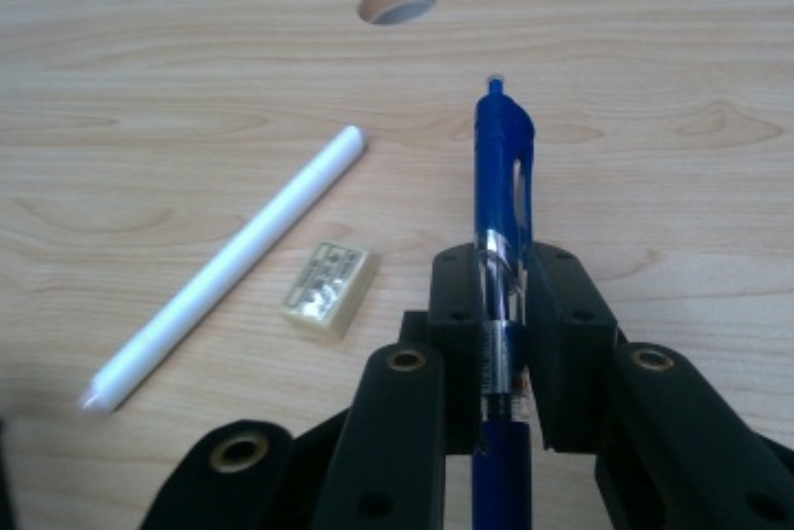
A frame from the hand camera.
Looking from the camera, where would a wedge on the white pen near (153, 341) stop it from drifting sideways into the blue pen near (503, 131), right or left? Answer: Right
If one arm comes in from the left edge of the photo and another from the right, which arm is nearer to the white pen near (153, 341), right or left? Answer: Left
